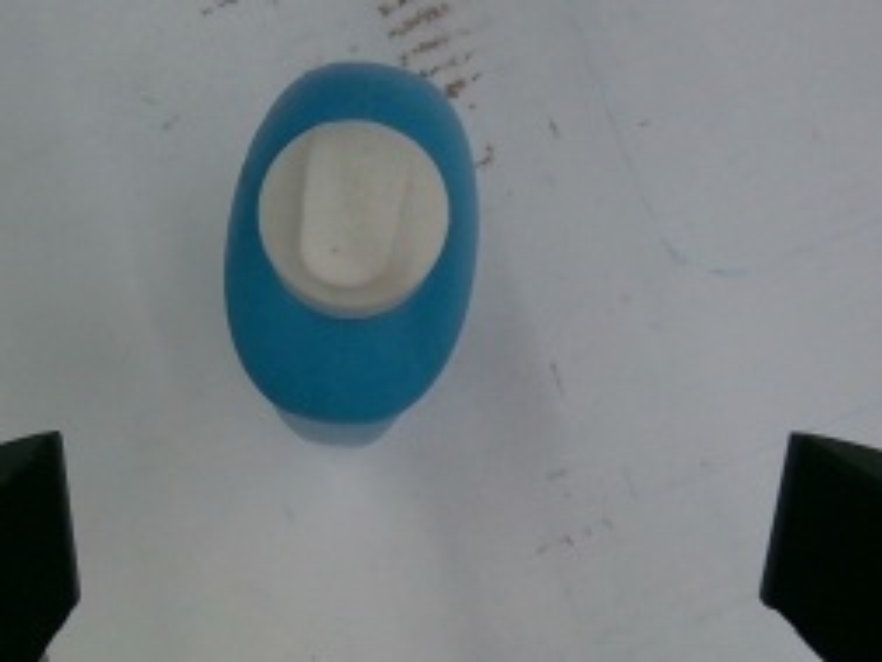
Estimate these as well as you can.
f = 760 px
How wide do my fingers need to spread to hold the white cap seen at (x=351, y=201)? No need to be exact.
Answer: 31 millimeters
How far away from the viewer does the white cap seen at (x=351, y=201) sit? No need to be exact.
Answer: 120 millimeters
